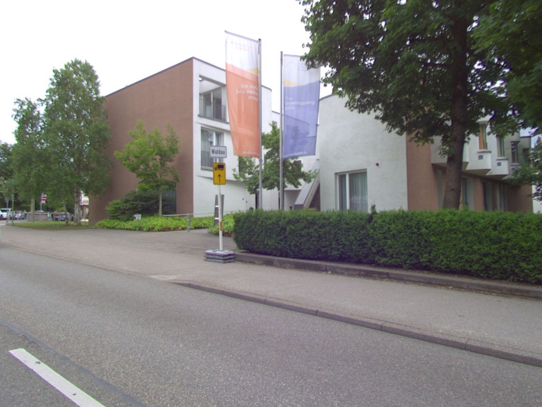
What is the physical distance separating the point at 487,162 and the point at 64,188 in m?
25.1

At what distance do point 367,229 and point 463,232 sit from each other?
1950 millimetres

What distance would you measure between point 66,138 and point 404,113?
66.8ft

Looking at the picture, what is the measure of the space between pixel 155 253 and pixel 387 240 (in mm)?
7481

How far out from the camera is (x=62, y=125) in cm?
2495

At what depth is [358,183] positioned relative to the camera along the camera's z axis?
69.2 ft

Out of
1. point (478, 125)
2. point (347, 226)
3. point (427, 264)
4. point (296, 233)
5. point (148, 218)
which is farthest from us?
point (148, 218)

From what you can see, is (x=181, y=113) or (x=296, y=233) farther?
(x=181, y=113)

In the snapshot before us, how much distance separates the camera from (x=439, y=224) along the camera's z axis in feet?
26.4

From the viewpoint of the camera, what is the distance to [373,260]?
9.10m

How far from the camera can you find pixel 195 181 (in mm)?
24072

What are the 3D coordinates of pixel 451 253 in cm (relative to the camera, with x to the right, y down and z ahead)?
(349, 93, 796)

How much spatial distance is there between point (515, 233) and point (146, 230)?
18028 mm

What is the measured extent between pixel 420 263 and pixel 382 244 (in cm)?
84

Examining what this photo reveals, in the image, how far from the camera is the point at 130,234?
20.4m

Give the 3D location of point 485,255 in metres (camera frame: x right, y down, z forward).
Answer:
(3.91, 0.92, 7.55)

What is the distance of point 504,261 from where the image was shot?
7383mm

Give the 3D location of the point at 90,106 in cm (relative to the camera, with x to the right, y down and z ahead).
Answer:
(-1263, -659, 2774)

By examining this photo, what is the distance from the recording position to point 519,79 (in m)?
7.43

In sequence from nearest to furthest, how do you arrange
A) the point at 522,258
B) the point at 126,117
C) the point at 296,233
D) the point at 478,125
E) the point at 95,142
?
1. the point at 522,258
2. the point at 296,233
3. the point at 478,125
4. the point at 95,142
5. the point at 126,117

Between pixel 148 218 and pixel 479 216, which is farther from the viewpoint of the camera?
pixel 148 218

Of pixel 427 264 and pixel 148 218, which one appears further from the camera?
pixel 148 218

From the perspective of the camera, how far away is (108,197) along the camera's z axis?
3075 cm
